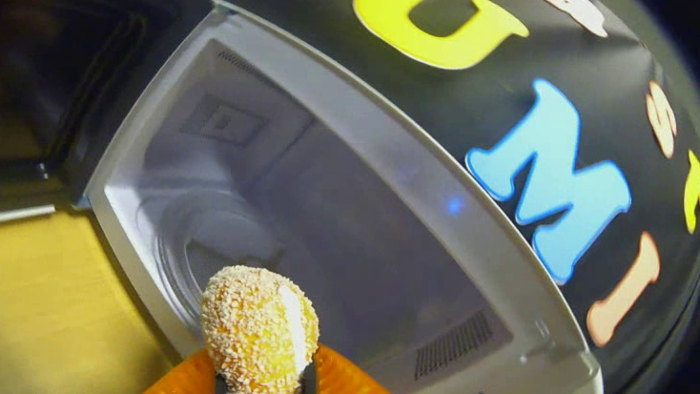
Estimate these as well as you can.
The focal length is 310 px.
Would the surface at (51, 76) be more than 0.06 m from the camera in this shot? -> yes
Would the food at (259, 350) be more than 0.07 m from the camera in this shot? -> yes
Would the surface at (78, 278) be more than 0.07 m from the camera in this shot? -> yes
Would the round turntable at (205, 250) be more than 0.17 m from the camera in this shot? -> yes
